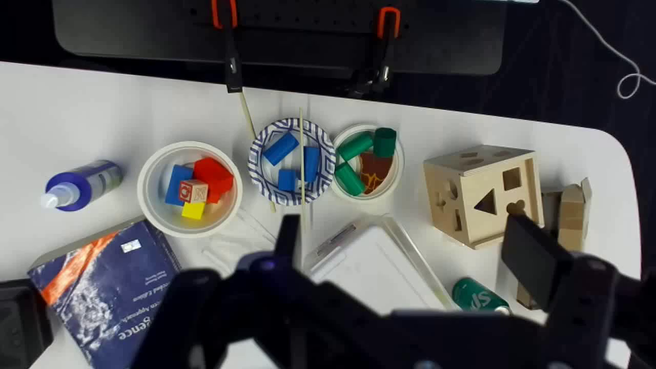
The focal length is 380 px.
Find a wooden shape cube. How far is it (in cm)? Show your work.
Position in the image: (482, 178)
Endpoints: (430, 204), (539, 187)
Span in the image = √((539 − 430)² + (204 − 187)²) = 110 px
Actual span ≈ 19.4 cm
Distance from the camera = focal length × actual span / span in the image = 380 × 19.4 / 110 = 67.0 cm
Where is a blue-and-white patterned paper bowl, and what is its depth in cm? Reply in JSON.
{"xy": [263, 172], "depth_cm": 65.0}
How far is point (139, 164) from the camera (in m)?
0.616
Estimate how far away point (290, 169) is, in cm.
66.6
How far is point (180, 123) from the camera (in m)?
0.622
